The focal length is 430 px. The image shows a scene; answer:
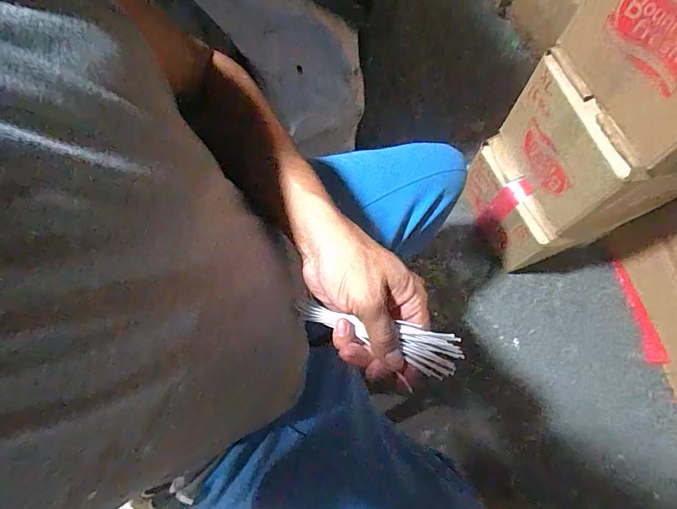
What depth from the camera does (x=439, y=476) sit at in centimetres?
52.4

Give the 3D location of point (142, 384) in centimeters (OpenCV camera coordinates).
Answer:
(-10.9, 7.2, 23.8)

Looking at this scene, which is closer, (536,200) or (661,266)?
(536,200)

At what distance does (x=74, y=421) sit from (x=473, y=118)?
1246 mm

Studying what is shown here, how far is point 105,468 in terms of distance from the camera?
9.19 inches

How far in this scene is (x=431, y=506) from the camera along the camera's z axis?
506 millimetres

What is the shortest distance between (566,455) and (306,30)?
99.9cm

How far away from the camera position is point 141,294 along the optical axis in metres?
0.235

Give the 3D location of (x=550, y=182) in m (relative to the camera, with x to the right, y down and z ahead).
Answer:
(0.396, -0.135, 0.801)

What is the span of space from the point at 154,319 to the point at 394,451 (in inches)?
15.22

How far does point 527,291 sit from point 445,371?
0.834m

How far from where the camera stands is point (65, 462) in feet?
0.684

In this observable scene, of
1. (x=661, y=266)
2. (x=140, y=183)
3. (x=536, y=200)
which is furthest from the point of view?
(x=661, y=266)

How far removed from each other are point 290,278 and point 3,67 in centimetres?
26.9

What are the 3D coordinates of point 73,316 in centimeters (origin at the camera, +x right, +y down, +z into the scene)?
(-12.3, 2.9, 19.9)

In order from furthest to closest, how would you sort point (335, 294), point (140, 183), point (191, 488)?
point (191, 488)
point (335, 294)
point (140, 183)

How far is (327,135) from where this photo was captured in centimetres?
82.4

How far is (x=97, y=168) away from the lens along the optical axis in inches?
8.20

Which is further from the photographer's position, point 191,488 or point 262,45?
point 262,45

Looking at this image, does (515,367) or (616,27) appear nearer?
(616,27)

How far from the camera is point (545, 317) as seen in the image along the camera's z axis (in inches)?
41.22

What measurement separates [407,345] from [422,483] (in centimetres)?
27.2

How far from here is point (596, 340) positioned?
1.024 m
